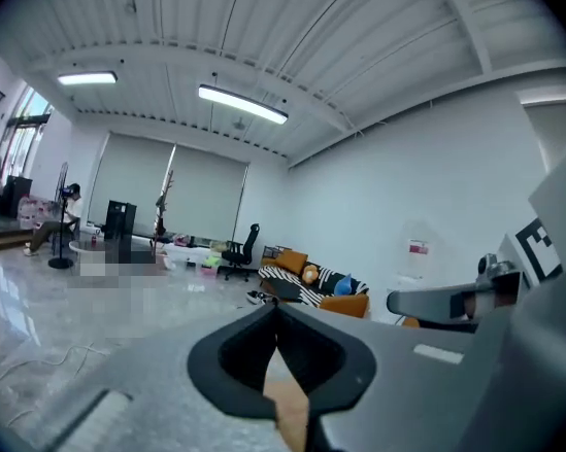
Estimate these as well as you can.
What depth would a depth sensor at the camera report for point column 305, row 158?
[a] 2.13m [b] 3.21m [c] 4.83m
b
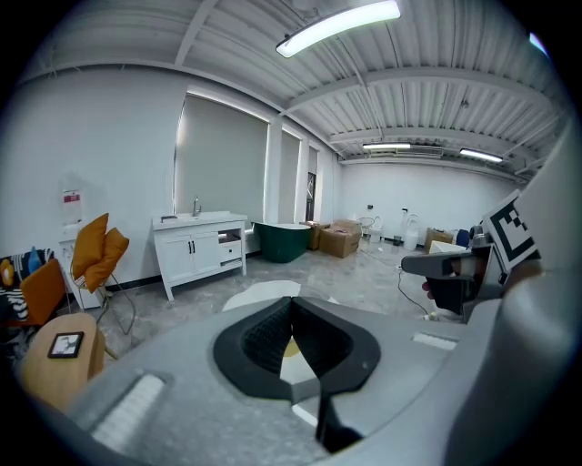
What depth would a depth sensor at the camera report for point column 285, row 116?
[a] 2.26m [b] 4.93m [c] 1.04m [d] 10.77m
a
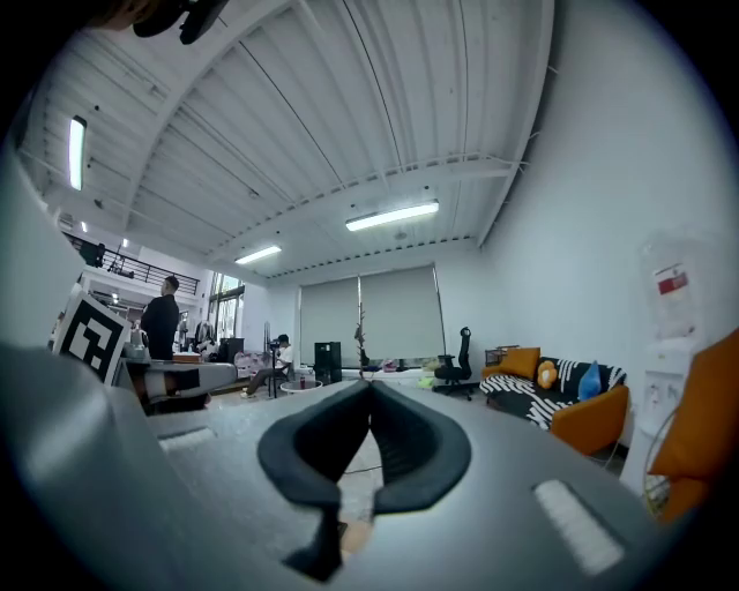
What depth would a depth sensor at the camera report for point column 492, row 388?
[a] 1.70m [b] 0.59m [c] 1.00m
a
